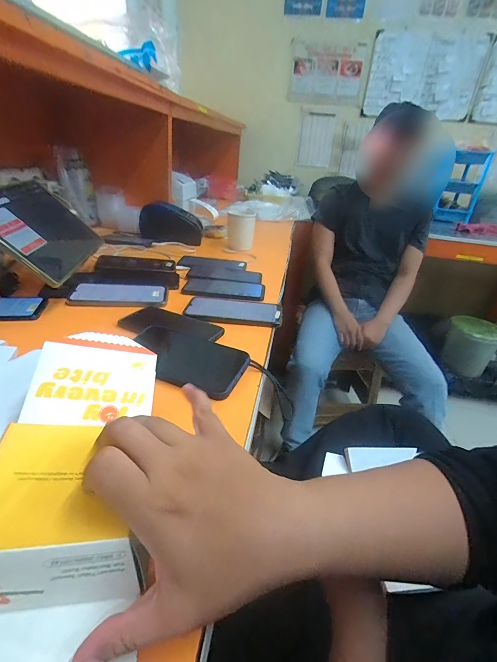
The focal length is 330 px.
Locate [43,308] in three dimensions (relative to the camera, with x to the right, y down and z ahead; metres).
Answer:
(-0.342, -0.038, 0.549)

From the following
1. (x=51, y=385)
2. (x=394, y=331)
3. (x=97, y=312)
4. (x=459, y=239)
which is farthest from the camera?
(x=459, y=239)

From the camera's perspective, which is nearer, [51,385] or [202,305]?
[51,385]

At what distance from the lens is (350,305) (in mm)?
1282

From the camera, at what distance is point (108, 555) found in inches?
7.45

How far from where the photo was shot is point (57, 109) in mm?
915

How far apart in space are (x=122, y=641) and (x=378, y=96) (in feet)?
8.373

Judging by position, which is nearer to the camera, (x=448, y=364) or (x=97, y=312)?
(x=97, y=312)

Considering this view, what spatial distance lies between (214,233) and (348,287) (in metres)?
0.552

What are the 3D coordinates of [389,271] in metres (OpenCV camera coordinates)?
(0.551, -0.232, 1.285)

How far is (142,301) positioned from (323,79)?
1.885m

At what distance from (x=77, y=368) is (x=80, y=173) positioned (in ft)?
3.019

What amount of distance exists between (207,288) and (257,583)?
55.3cm

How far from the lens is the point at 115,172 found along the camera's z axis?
40.94 inches

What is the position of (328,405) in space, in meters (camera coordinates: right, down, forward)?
(0.356, 0.331, 1.463)

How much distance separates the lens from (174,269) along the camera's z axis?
75.8cm

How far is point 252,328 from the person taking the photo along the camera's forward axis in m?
0.554

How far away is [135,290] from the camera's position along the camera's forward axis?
632mm

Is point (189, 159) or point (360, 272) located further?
point (189, 159)

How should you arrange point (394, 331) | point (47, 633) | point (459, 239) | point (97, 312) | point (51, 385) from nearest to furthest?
1. point (47, 633)
2. point (51, 385)
3. point (97, 312)
4. point (394, 331)
5. point (459, 239)

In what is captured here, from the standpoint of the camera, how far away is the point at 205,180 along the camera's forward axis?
6.048ft

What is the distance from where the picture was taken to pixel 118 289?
629mm

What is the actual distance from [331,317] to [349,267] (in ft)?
0.708
